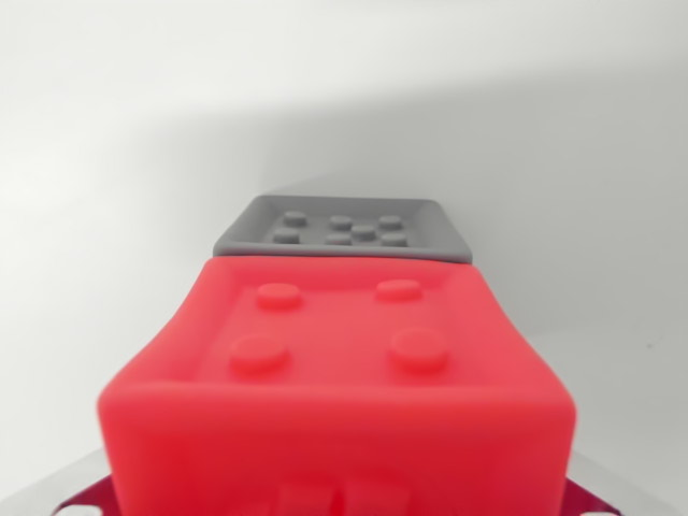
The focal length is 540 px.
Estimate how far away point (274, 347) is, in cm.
7.0
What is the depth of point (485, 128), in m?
0.156
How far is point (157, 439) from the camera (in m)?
0.063
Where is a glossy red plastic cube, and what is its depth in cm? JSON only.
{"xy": [309, 386], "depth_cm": 6.5}
